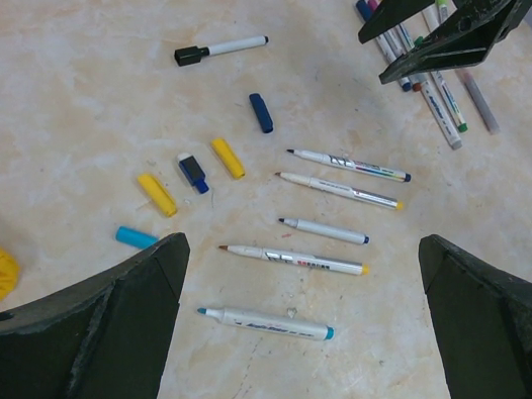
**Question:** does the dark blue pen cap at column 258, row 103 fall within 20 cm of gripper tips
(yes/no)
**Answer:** no

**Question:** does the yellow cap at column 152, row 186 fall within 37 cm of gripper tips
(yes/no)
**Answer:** yes

